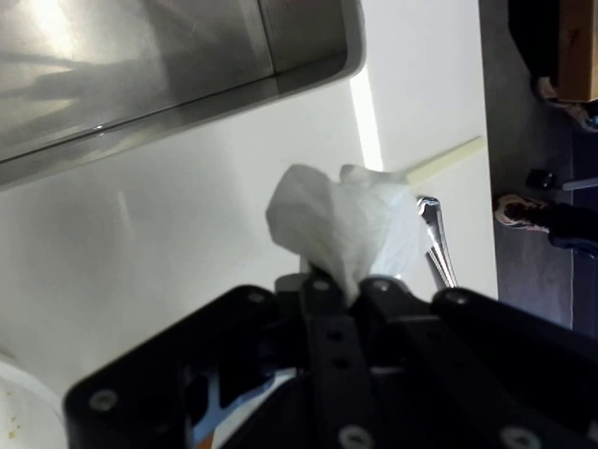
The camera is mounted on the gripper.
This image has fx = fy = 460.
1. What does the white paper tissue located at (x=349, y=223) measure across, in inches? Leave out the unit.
2.0
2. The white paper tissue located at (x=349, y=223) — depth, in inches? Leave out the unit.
5.5
